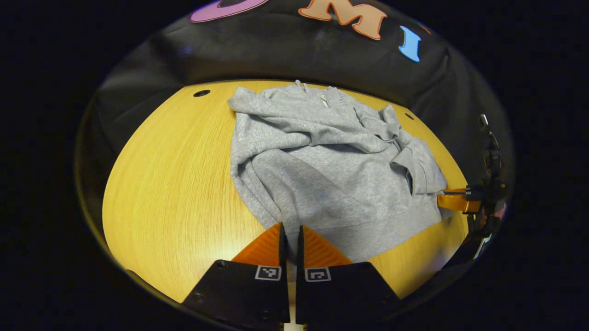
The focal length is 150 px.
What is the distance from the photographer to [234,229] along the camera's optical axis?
13.7 centimetres

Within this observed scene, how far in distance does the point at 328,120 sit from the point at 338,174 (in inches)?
4.35

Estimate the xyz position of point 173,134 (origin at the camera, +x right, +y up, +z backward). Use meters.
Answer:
(-0.229, 0.073, -0.201)

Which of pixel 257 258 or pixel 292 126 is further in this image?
pixel 292 126

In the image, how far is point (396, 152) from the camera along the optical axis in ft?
0.843

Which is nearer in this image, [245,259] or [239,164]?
[245,259]

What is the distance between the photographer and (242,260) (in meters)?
0.076

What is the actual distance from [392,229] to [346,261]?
0.122 m

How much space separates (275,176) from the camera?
6.69 inches

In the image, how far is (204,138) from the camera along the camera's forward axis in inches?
8.18

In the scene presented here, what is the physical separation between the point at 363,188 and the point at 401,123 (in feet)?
1.353

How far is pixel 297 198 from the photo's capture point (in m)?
0.156

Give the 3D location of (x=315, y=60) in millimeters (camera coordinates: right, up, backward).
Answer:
(70, 409, -357)

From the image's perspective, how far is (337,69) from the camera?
390mm

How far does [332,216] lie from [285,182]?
6.8 centimetres

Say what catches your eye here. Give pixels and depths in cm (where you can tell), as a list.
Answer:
- grey zip-neck sweatshirt (331, 170): 20.1 cm
- yellow table (165, 184)

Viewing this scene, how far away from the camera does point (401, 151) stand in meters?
0.231
